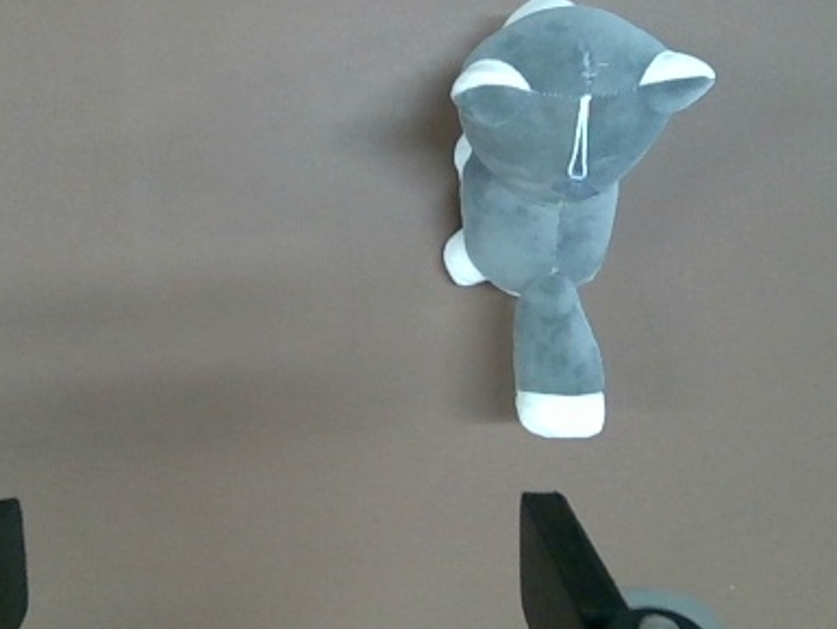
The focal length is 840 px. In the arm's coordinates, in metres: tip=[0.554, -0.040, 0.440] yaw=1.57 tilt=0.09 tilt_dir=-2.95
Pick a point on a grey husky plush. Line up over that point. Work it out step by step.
Grey husky plush: at (568, 92)
Spot straight below the gripper: (319, 268)
Offset right in the picture ≈ 0.136 m
Offset up in the picture ≈ 0.107 m
Picture right, in the arm's axes = (cos(yaw), sin(yaw)) = (cos(1.57), sin(1.57)) = (0.001, 1.000)
Picture up, in the arm's axes = (-sin(yaw), cos(yaw)) = (-1.000, 0.001)
Move = offset right * picture right + offset up * picture up = 0.136 * (0.001, 1.000) + 0.107 * (-1.000, 0.001) = (-0.107, 0.136) m
Target = tip + move = (0.554, -0.040) + (-0.107, 0.136) = (0.447, 0.096) m
Length of the move = sqrt((-0.107)^2 + 0.136^2) = 0.173 m
Lined up before the move (within 0.02 m)? 0.173 >= 0.02, so no
